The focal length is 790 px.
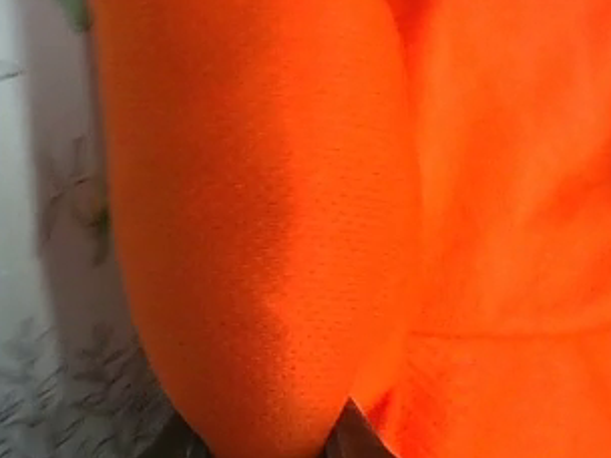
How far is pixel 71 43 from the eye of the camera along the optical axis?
0.141 meters

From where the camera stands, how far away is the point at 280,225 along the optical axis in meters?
0.110

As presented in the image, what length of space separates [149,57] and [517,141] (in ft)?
0.342

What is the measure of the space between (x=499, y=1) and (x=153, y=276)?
0.367 ft

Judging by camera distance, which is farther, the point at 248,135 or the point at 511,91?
the point at 511,91

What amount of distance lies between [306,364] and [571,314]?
0.108 metres

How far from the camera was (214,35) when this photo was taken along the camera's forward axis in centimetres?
11.1

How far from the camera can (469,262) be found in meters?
0.182

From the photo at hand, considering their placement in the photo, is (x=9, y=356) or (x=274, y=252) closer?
(x=274, y=252)

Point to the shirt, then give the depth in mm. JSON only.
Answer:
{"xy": [437, 173], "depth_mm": 178}

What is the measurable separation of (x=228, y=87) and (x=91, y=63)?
0.044m

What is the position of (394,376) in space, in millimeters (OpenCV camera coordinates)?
(19, 32, 171)

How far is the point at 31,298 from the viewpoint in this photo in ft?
0.446

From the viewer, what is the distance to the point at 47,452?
0.137 m

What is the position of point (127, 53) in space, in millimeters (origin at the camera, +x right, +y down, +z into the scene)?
(-26, -25, 115)

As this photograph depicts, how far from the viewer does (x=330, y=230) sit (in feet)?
0.370

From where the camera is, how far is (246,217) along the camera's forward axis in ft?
0.362

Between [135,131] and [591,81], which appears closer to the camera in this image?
[135,131]
